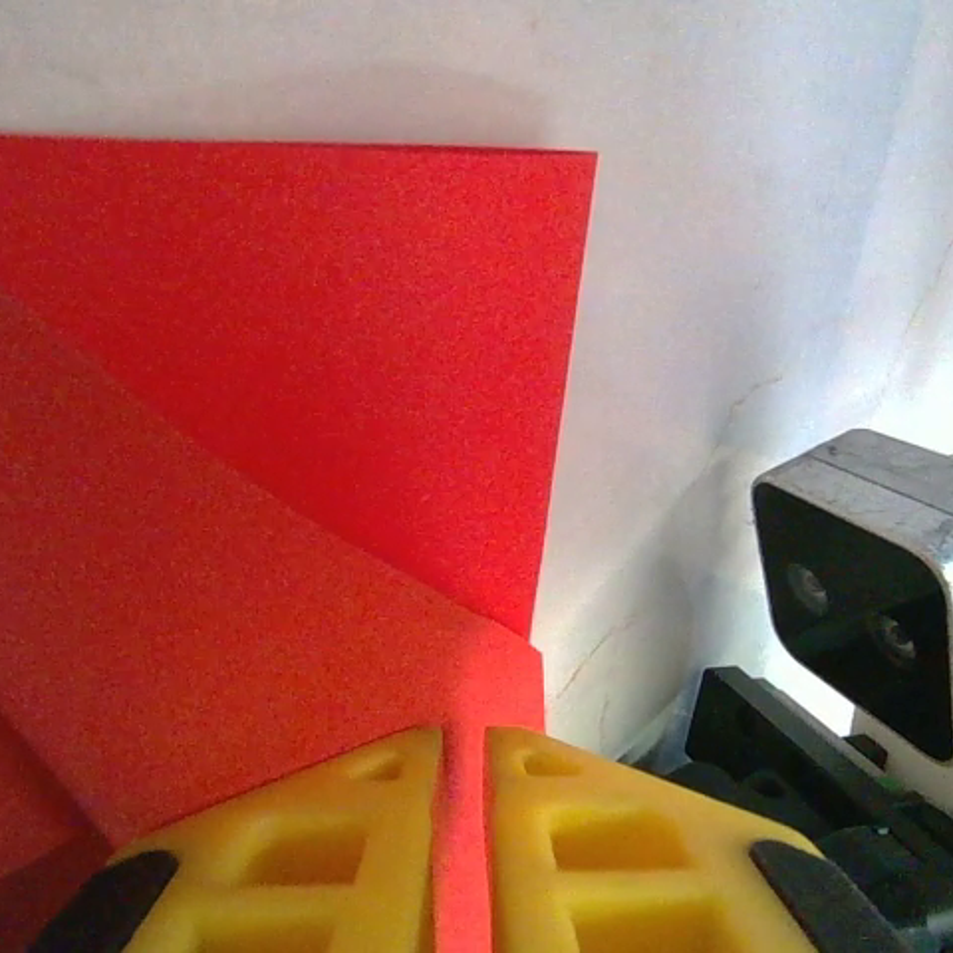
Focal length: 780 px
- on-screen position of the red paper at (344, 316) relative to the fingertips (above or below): above
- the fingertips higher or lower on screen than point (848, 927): higher
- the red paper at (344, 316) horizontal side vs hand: left
